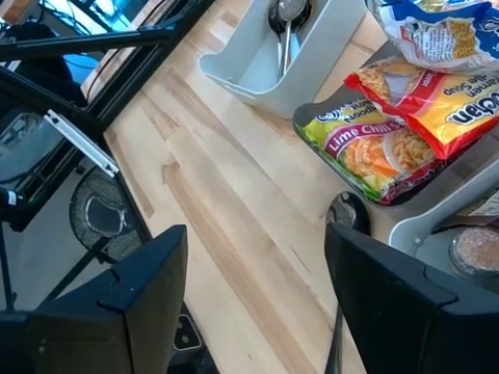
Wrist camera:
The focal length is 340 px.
By how much should the gripper move forward to bring its tips level with the small jar @ (x=480, y=247)? (Unit: mm) No need to be exact.
Answer: about 108 millimeters
Tell me the horizontal and vertical moves to align the end effector with the small jar @ (x=480, y=247). (Unit: mm) No need to be exact.
Answer: right: 164 millimeters, down: 68 millimeters
